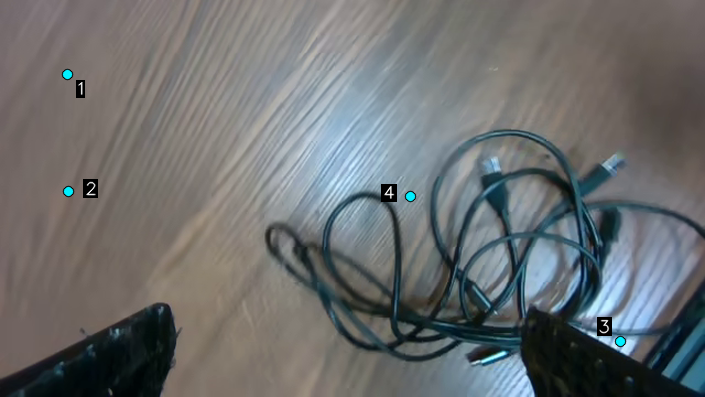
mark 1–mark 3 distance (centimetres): 53
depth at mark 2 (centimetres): 33
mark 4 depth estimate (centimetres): 30
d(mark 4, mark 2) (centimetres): 31
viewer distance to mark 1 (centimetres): 33
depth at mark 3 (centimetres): 28
